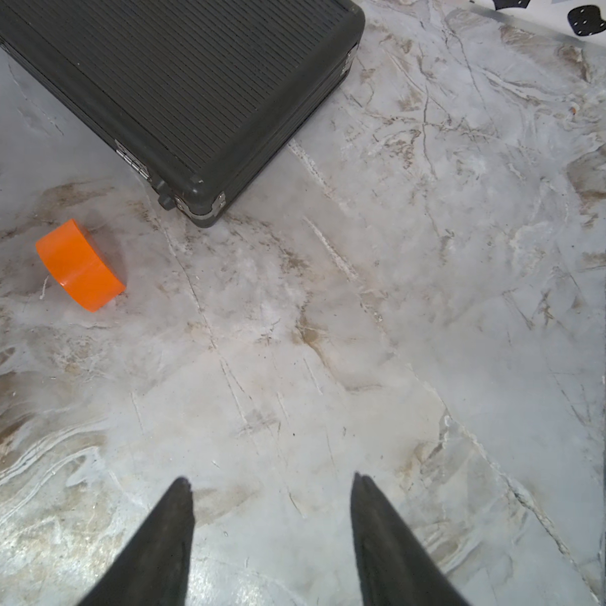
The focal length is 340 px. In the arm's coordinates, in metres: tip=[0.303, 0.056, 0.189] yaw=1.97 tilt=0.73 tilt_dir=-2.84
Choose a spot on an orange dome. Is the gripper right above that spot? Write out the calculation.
Orange dome: at (78, 265)
Spot straight below the gripper: (255, 432)
Offset right in the image ≈ -0.131 m
Offset up in the image ≈ 0.107 m
Image right, in the arm's axes = (cos(yaw), sin(yaw)) = (cos(1.97), sin(1.97)) = (-0.389, 0.921)
Image up, in the arm's axes = (-sin(yaw), cos(yaw)) = (-0.921, -0.389)
Move = offset right × image right + offset up × image up = -0.131 × (-0.389, 0.921) + 0.107 × (-0.921, -0.389) = (-0.048, -0.162) m
New position = tip + move = (0.303, 0.056) + (-0.048, -0.162) = (0.255, -0.106) m
Distance to move = √((-0.048)² + (-0.162)²) = 0.169 m
Lined up (within 0.02 m)? 0.169 ≥ 0.02, so no
